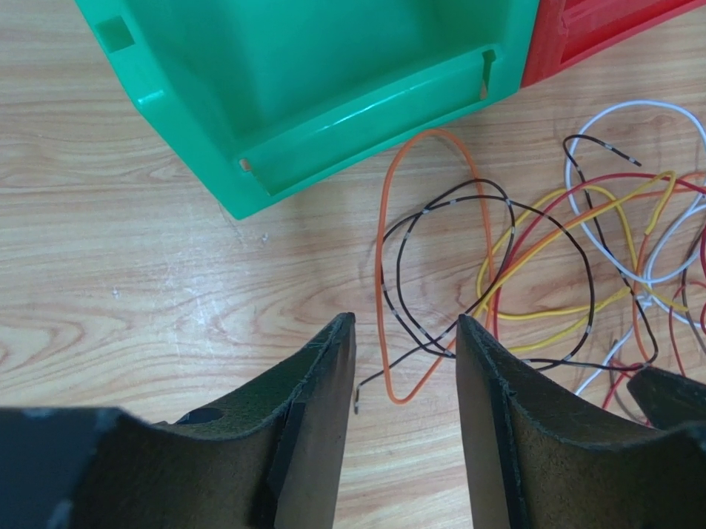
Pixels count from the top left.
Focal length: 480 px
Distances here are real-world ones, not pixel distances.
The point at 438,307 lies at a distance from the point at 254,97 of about 12.5 centimetres.
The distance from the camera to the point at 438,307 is 23.3 centimetres.
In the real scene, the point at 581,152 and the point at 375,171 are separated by 10.3 centimetres, point to point.
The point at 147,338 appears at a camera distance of 21.8 centimetres.
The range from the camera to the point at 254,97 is 19.8 centimetres.
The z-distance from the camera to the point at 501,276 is 23.2 centimetres.
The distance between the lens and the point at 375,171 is 21.4 centimetres.
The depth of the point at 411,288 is 22.9 centimetres.
